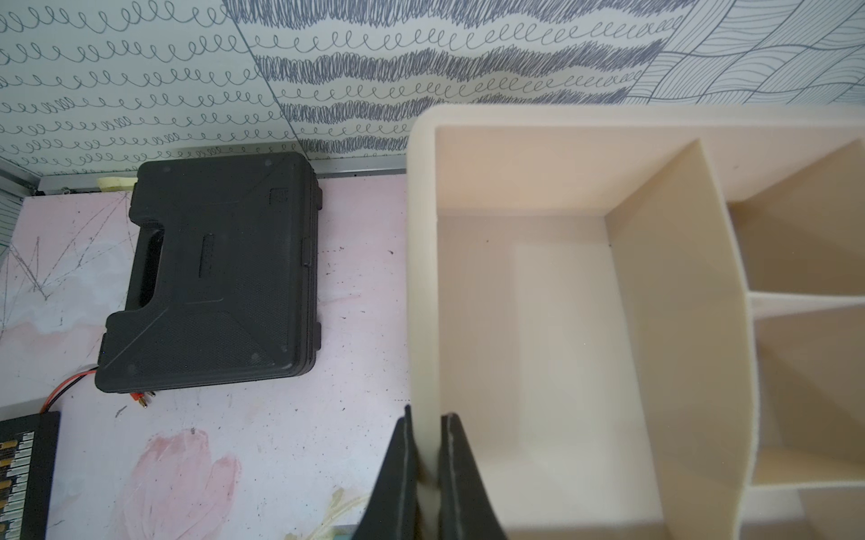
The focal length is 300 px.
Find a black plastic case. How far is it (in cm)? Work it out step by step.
Pixel: (217, 319)
Opposite edges: (207, 384), (209, 158)
Apparent size = √((209 - 207)² + (384 - 158)²) = 226 px
Actual size ≈ 22.5 cm
Depth = focal length · actual size / apparent size = 300 · 22.5 / 226 = 29.9 cm
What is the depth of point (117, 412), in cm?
32.4
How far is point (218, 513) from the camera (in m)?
0.300
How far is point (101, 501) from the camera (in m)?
0.301
